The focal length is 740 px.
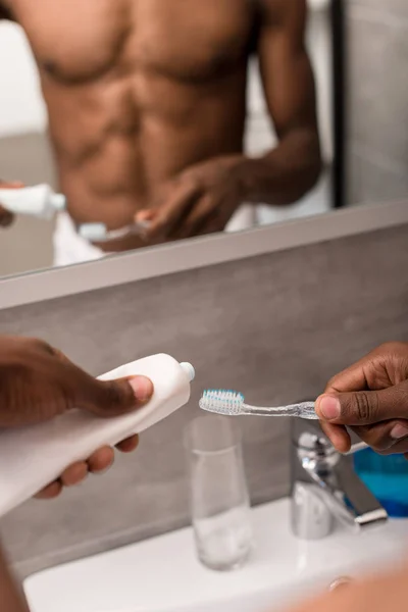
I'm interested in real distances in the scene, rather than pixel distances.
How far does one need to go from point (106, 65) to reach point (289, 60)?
184 millimetres

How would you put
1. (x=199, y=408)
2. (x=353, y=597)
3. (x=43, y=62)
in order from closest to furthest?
(x=353, y=597) → (x=43, y=62) → (x=199, y=408)

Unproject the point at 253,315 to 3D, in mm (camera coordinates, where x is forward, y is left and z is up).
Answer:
(789, -53, -10)

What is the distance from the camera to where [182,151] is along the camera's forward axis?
71 centimetres

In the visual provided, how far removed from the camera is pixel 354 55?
75cm

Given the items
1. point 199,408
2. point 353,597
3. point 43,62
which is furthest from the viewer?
point 199,408

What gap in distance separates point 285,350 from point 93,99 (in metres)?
0.34

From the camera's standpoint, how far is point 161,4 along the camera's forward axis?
0.67 meters

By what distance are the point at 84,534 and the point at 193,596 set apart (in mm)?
141

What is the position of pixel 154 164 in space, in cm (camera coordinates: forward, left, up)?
(71, 5, 14)

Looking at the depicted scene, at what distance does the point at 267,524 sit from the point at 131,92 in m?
0.49

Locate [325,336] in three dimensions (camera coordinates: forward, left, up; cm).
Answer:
(83, -14, -3)

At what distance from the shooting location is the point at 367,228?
803 mm

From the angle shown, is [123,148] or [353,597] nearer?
[353,597]

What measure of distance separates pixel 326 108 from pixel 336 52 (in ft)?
0.18

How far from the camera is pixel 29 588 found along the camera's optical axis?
77cm

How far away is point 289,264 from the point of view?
0.79 metres

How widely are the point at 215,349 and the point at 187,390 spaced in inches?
8.6

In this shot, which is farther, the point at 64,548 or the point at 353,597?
the point at 64,548

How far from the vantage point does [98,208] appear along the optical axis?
2.31 ft

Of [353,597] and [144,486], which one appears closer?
[353,597]

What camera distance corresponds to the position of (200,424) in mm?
778

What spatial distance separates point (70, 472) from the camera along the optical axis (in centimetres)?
57
